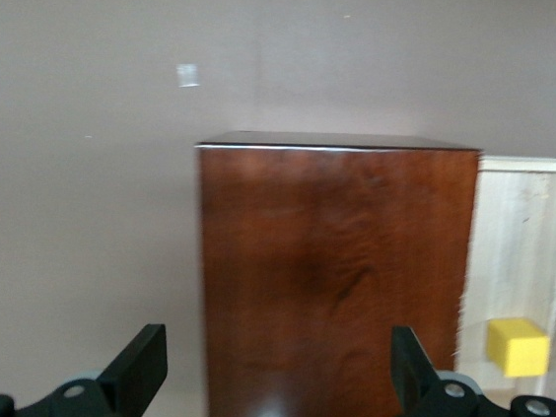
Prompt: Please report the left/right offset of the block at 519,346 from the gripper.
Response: It's 10.3 inches right.

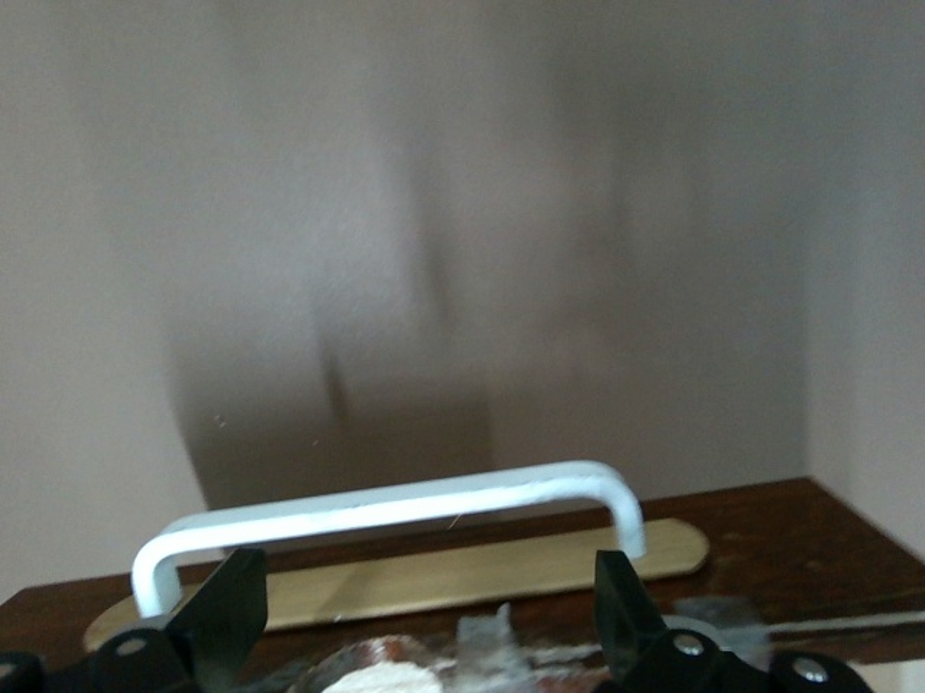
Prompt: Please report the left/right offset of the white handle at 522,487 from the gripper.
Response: It's 1.1 inches right.

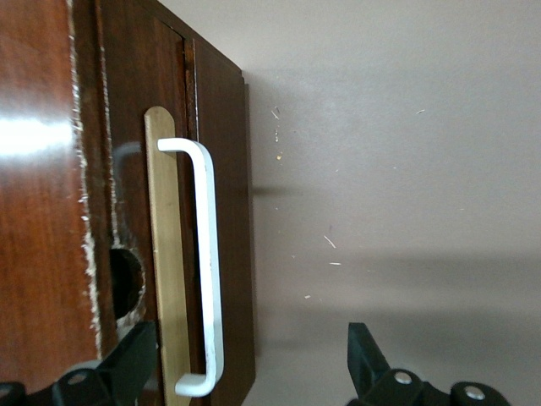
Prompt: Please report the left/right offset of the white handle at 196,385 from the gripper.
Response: It's 1.5 inches left.

